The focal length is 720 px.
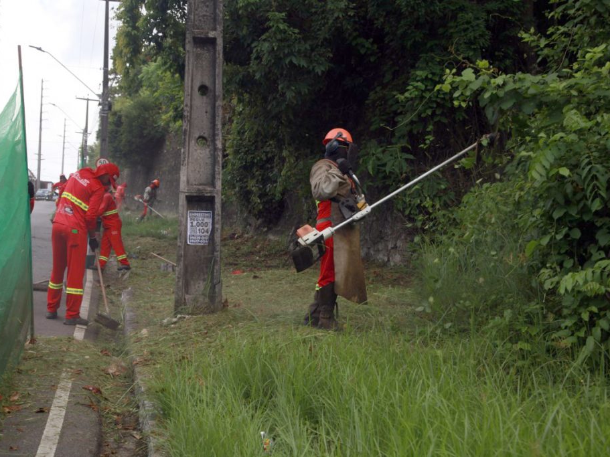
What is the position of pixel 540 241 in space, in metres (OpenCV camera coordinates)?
(1.55, 0.08, 4.76)

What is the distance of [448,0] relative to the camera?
970cm

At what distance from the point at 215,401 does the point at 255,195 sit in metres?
11.1

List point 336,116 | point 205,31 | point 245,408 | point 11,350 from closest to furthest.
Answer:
point 245,408 < point 11,350 < point 205,31 < point 336,116

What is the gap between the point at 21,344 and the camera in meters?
6.24

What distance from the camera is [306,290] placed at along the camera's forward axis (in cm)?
955

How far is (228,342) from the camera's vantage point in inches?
217

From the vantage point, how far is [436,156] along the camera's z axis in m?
10.3

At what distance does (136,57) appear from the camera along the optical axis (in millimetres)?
14968

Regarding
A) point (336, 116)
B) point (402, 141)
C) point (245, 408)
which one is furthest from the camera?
point (336, 116)

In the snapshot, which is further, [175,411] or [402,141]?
[402,141]

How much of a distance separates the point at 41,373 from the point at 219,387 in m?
2.19

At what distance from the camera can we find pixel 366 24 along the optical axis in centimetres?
1075

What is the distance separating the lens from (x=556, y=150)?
4.47 meters

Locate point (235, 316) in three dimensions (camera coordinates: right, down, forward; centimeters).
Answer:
(-72, 92, 743)

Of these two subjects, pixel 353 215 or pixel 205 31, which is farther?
pixel 205 31

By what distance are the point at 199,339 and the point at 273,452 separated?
323cm

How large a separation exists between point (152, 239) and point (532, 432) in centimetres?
1710

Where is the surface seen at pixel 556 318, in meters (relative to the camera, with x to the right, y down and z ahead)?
(1.73, 0.62, 4.98)

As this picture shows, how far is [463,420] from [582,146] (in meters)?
2.17

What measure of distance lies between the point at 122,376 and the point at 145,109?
111 feet

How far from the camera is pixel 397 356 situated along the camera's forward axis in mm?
4487

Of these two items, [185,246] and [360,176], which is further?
[360,176]
